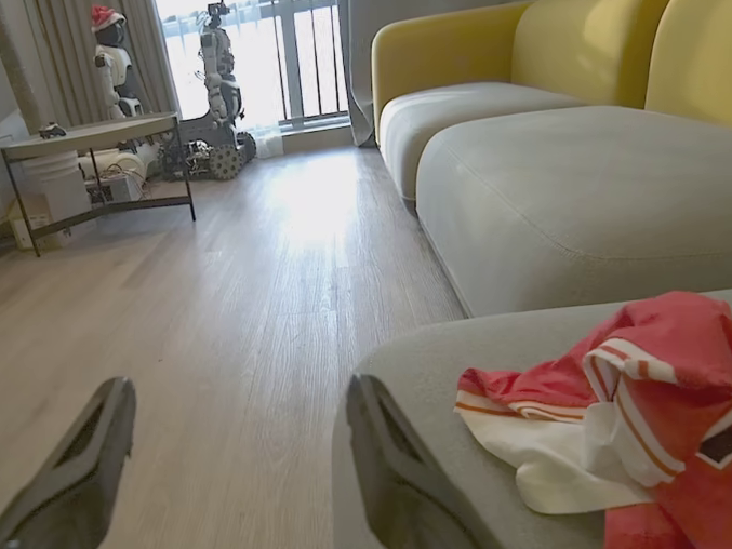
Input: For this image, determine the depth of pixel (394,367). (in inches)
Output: ~18.5 in.
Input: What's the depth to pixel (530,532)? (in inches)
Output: ~11.3 in.
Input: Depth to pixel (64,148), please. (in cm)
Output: ~195.4 cm.
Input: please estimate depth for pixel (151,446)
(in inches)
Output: ~35.0 in.
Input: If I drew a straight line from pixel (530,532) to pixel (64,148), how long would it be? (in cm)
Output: ~218.5 cm.
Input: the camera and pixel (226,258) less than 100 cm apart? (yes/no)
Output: No.
